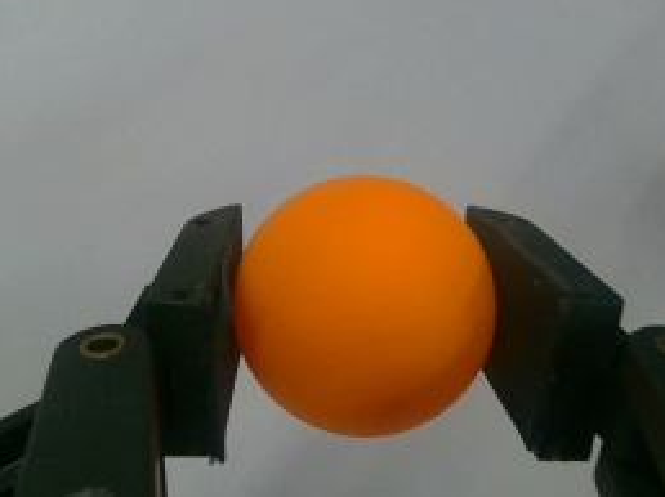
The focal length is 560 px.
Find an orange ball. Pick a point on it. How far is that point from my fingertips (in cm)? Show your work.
Where the fingertips would meet: pixel (347, 276), depth ≈ 11.2 cm
Orange ball: pixel (362, 300), depth ≈ 7.6 cm
Ahead = object depth − fingertip depth = 7.6 − 11.2 = -3.6 cm
Right of the fingertips ≈ -0.1 cm
Down from the fingertips ≈ 0.1 cm
Straight-line distance = √(ahead² + right² + down²) = √((-3.6)² + (-0.1)² + 0.1²) = 3.6 cm
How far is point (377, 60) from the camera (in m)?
0.27
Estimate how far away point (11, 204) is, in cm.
20.2
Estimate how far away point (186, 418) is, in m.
0.08
